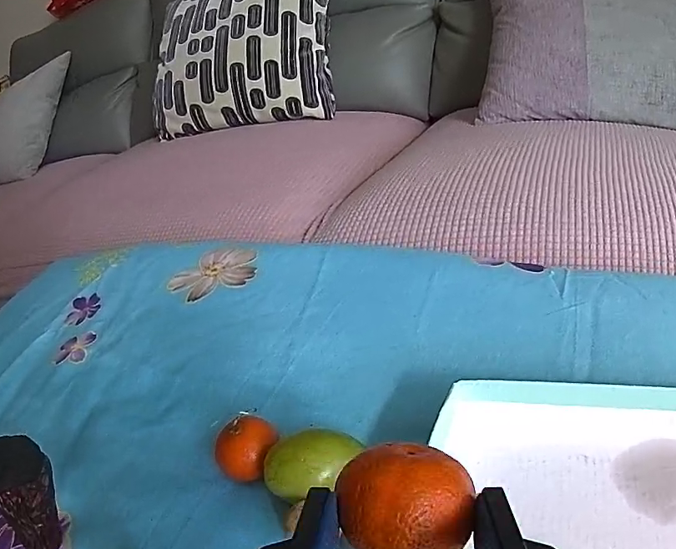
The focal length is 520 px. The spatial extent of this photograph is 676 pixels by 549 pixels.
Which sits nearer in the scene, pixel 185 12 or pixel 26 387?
pixel 26 387

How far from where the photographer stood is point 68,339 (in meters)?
0.402

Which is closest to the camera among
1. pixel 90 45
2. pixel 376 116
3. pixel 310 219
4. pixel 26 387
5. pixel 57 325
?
pixel 26 387

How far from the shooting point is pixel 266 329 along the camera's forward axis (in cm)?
35.5

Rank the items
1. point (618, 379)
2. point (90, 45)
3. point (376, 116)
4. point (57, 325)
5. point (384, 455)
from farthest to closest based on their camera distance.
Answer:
point (90, 45) → point (376, 116) → point (57, 325) → point (618, 379) → point (384, 455)

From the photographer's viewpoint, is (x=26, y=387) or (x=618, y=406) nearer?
(x=618, y=406)

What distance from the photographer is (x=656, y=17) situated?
0.581 metres

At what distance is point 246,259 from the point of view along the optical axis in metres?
0.446

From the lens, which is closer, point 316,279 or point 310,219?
point 316,279

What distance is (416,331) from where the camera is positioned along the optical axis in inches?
12.66

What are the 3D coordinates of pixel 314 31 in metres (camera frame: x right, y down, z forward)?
(-0.054, -0.452, 0.871)

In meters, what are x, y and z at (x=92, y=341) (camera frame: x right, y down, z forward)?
(-0.208, 0.048, 0.394)

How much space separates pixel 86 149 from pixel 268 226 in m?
0.983

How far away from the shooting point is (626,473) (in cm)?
19.7

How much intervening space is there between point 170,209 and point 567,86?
0.552m

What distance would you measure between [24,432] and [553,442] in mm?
351

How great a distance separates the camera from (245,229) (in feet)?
1.856

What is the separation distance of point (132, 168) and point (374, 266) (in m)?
0.638

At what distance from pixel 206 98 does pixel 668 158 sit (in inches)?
29.65

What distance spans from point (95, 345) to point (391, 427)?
26.6 centimetres

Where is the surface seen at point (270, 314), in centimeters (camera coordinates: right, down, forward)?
(-4.9, 2.9, 37.0)

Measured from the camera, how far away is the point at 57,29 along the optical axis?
138.2 centimetres

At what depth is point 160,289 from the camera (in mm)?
437
